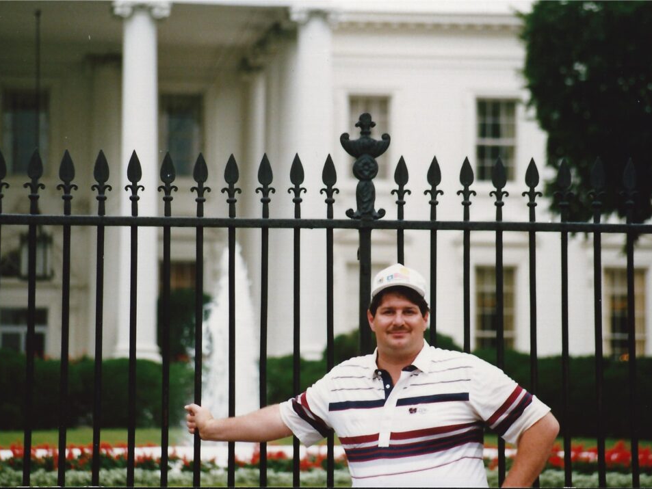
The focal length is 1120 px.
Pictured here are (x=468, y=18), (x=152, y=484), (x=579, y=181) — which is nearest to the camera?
(x=152, y=484)

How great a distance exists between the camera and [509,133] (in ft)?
92.7

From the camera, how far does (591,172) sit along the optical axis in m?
5.45

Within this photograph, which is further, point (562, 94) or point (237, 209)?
point (237, 209)

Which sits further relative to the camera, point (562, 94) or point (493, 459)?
point (562, 94)

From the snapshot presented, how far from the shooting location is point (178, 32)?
25.4 m

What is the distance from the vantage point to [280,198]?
24.7m

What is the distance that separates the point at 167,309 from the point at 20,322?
855 inches

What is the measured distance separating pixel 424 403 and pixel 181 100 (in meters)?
24.3

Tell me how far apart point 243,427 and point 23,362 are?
1208 centimetres

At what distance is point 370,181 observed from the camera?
17.8 ft

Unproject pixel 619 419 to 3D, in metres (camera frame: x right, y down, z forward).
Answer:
(4.19, 2.50, 15.95)

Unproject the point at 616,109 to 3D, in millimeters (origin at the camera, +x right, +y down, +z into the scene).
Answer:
(4949, -2294, 18998)

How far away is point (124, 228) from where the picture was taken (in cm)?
2246

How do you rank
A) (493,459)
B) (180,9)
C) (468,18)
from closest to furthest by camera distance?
(493,459) < (180,9) < (468,18)

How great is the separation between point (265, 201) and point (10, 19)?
20.2 m

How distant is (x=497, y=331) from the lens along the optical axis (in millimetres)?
5393

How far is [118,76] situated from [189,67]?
6.31ft

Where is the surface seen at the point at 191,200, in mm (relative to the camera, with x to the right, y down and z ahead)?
(-3251, -1056, 26897)

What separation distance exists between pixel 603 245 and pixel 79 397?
15.5m

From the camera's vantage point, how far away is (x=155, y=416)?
1731 centimetres

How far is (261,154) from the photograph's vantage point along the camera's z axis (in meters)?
26.1
